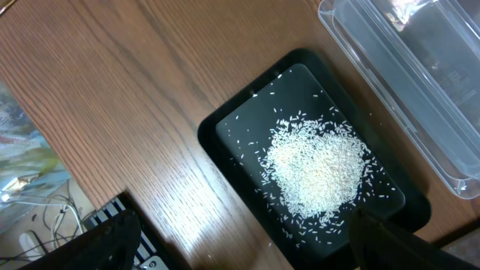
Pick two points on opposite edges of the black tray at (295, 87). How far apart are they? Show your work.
True span ≈ 20.3 cm
Opposite edges: (255, 215), (370, 128)
Apparent span = sqrt((370 - 255)^2 + (215 - 128)^2) = 144 px
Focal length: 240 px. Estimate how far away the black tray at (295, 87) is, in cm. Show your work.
Distance = focal length * true span / apparent span = 240 * 20.3 / 144 = 33.8 cm
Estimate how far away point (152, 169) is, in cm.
37.7
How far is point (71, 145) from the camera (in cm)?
39.3
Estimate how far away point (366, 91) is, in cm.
33.3
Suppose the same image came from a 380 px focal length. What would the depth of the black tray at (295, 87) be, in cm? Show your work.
Distance = focal length * true span / apparent span = 380 * 20.3 / 144 = 53.6 cm
